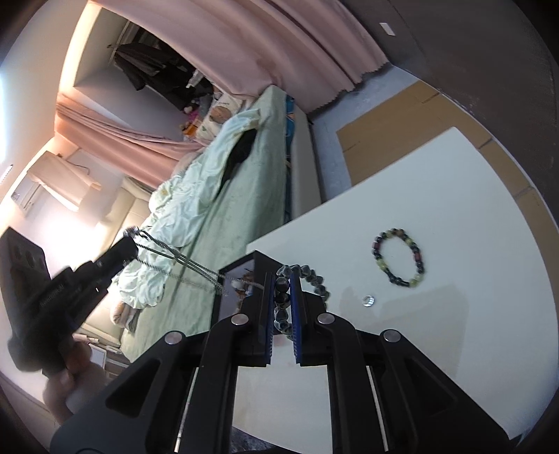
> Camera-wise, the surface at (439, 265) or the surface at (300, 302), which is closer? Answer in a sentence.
Pretty sure it's the surface at (300, 302).
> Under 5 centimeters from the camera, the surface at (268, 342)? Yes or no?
no
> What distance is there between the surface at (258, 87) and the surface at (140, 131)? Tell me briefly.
Close to 130.7 centimeters.
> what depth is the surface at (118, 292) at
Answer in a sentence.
Its depth is about 110.5 centimeters.
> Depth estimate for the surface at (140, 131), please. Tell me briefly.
169.0 centimeters.
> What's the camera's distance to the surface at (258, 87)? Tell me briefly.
About 132.8 centimeters from the camera.
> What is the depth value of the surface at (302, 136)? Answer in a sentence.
I'd estimate 115.4 centimeters.
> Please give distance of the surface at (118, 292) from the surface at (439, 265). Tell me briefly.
Roughly 162.4 centimeters.
